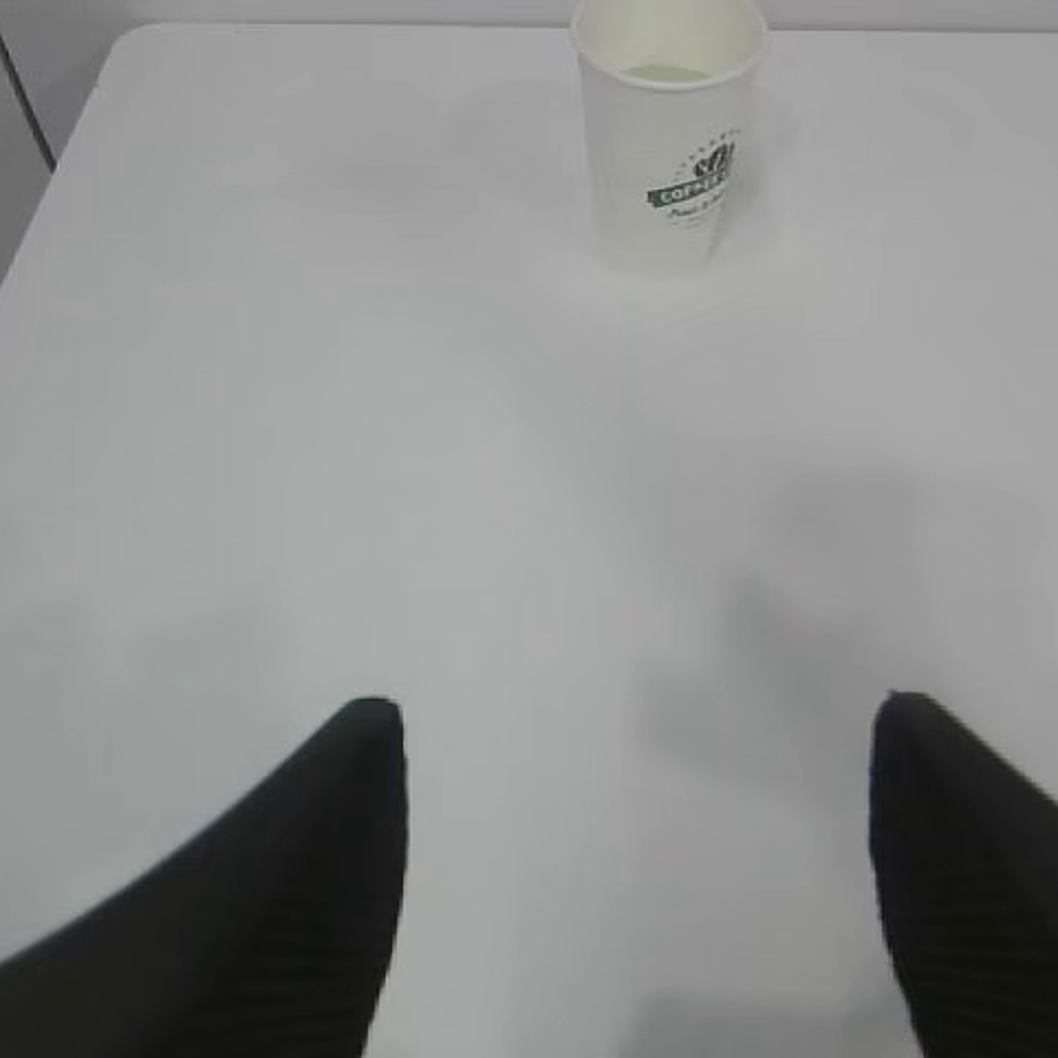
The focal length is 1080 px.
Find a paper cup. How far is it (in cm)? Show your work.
Location: (710, 42)
Opposite edges: (587, 135), (743, 135)
Span in the image = 743 - 587 = 156 px
True span ≈ 6.9 cm
Distance from the camera = focal length × true span / span in the image = 1080 × 6.9 / 156 = 47.8 cm
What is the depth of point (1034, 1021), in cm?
8.0
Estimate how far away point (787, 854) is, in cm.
36.4
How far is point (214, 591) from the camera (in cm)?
42.3
